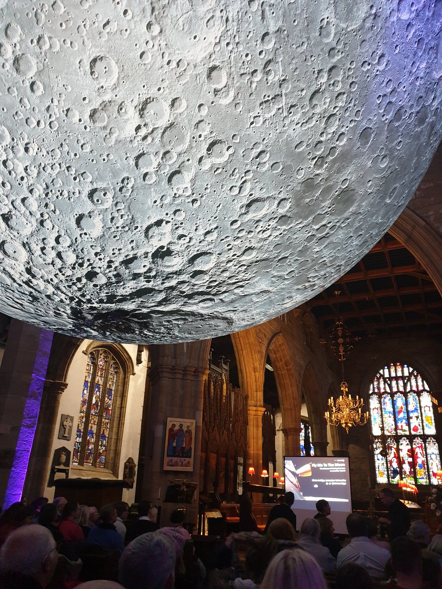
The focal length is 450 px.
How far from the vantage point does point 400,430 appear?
18297mm

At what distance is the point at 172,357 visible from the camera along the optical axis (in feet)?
27.1

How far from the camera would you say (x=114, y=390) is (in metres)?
11.9

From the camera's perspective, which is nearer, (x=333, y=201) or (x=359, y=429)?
(x=333, y=201)

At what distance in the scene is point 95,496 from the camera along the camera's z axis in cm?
812

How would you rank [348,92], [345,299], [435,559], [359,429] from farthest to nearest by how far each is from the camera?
[359,429]
[345,299]
[435,559]
[348,92]

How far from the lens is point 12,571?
1.48m

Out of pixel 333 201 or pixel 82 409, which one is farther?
pixel 82 409

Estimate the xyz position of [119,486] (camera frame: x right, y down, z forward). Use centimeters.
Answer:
(-190, 358, 834)

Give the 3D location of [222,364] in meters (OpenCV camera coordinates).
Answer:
(0.05, 2.17, 13.89)

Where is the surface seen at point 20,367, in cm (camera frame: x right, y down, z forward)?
(-247, 91, 553)

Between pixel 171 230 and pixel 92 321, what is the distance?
295 millimetres

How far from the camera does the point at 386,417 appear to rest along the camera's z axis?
18703 mm

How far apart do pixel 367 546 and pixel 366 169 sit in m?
3.04

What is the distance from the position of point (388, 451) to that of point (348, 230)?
1982 centimetres

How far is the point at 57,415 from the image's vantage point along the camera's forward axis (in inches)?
376

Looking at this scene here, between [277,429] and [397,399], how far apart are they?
5303 mm

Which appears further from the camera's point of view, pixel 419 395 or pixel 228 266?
pixel 419 395

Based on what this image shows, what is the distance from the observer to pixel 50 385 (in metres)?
9.55

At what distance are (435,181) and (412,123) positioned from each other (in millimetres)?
6791

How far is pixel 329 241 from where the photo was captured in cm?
64

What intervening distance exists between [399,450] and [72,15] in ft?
66.2

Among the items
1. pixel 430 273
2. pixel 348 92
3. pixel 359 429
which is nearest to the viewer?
pixel 348 92
